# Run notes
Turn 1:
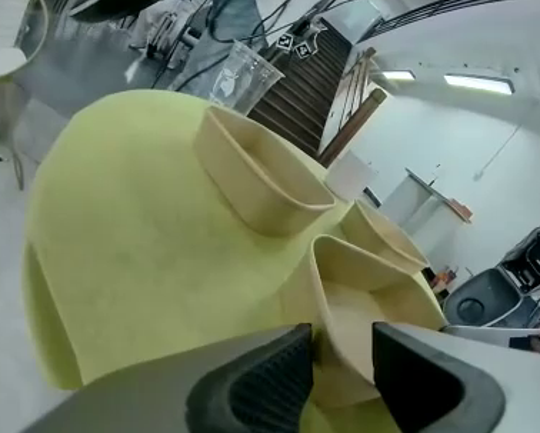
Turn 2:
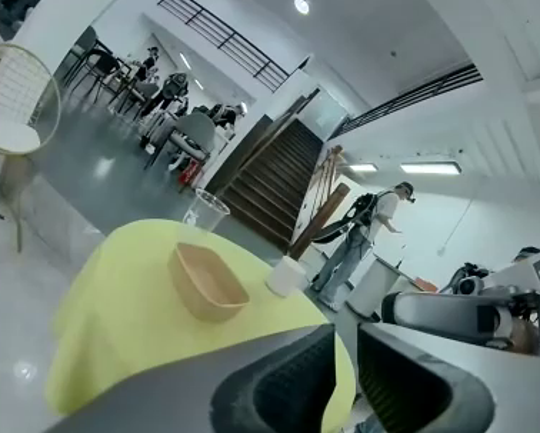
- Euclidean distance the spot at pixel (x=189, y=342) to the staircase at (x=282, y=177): 3842 millimetres.
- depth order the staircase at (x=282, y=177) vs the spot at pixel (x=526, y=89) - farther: The staircase at (x=282, y=177).
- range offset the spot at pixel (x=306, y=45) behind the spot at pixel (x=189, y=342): 5628 millimetres.
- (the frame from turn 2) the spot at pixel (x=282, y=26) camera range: 5600 millimetres.
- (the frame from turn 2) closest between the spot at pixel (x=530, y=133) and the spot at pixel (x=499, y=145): The spot at pixel (x=530, y=133).
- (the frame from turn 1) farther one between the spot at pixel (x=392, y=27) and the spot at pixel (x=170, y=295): The spot at pixel (x=392, y=27).
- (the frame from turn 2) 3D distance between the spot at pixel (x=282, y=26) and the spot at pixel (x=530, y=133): 7271 millimetres.
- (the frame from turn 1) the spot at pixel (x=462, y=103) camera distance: 2179 millimetres.
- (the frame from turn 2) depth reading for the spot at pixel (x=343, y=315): 2094 millimetres.
